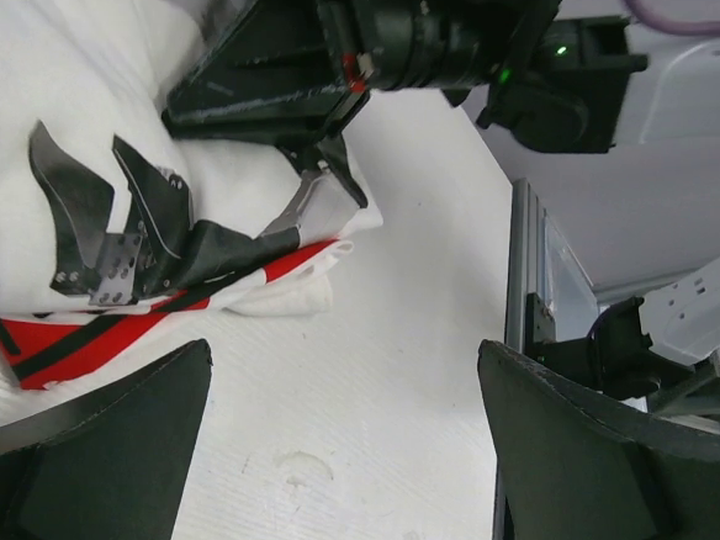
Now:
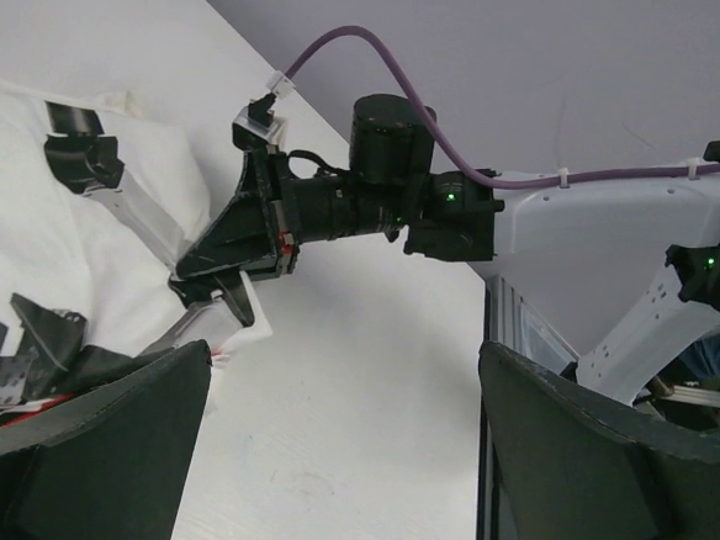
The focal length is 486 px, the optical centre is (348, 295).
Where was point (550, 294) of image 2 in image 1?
[580, 208]
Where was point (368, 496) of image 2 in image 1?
[377, 475]
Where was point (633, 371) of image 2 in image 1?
out of view
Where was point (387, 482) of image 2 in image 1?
[401, 452]
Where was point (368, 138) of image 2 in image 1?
moved
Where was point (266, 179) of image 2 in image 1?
out of view
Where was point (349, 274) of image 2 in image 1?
[363, 153]
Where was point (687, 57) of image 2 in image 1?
out of view
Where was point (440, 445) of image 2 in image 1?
[462, 395]
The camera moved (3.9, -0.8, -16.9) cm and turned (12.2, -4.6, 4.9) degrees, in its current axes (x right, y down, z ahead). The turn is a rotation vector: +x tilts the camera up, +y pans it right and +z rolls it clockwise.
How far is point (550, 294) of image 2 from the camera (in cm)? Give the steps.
Same point in image 1: (580, 208)
Lens distortion: small
Without the rotation = (580, 208) rotated by (-12.2, 4.6, -4.9) degrees = (621, 289)
Parallax in x = 621 − 550 = 71 px
Pixels from centre = 621 − 348 = 273 px
Depth = (focal length × move right − pixels from centre × move ahead) ÷ parallax = (486 × 3.9 − 273 × (-16.9)) ÷ 71 = (1895.4 − (-4613.7)) ÷ 71 = 6509.1 ÷ 71 = 91.7 cm
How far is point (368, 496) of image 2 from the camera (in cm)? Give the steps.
Same point in image 1: (377, 475)
Lens distortion: small
Without the rotation = (377, 475) rotated by (-12.2, 4.6, -4.9) degrees = (444, 602)
Parallax in y = 602 − 496 = 106 px
Pixels from centre = 602 − 295 = 307 px
Depth = (focal length × move down − pixels from centre × move ahead) ÷ parallax = (486 × (-0.8) − 307 × (-16.9)) ÷ 106 = (-388.8 − (-5188.3)) ÷ 106 = 4799.5 ÷ 106 = 45.3 cm
